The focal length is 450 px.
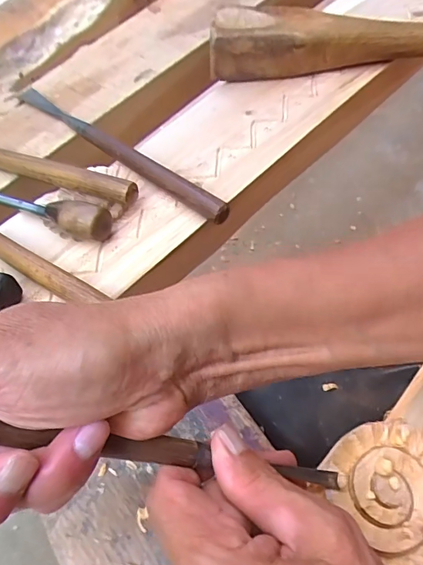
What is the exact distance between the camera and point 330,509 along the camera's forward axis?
0.588ft

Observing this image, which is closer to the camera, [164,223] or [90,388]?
[90,388]

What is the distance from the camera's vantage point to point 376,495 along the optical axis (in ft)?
0.783

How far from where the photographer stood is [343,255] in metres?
0.220

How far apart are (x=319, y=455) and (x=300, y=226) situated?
868 mm

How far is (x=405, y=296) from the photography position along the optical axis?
210 millimetres

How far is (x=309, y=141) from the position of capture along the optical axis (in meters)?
0.407

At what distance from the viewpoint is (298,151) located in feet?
1.314

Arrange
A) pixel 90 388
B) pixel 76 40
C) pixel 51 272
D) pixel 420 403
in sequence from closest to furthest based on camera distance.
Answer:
pixel 90 388
pixel 420 403
pixel 51 272
pixel 76 40

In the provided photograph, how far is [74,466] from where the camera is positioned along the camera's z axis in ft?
0.554

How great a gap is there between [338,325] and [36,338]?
0.131 meters

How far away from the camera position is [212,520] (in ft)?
0.581

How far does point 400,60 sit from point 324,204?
2.481ft

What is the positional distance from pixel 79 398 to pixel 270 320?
0.087 metres

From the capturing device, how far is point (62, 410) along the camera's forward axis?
0.534 feet

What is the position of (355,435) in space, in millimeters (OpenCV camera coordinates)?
(83, 88, 257)

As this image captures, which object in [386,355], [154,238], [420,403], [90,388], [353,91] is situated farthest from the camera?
[353,91]

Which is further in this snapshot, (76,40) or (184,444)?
(76,40)

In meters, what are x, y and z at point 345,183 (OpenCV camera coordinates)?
(0.358, -0.264, 1.197)

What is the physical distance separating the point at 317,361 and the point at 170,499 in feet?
0.295

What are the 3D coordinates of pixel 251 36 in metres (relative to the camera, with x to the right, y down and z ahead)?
(0.035, -0.220, 0.399)

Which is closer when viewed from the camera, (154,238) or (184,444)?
(184,444)

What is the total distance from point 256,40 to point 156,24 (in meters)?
0.162
